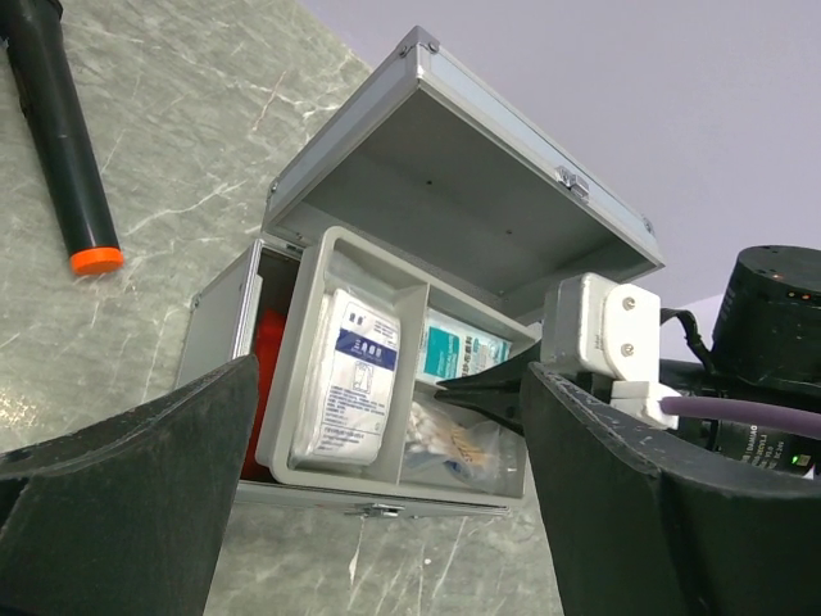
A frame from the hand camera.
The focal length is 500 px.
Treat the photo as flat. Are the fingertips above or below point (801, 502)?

above

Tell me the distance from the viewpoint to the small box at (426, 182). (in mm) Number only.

338

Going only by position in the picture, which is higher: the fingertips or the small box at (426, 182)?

the small box at (426, 182)

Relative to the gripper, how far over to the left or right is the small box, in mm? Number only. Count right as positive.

15

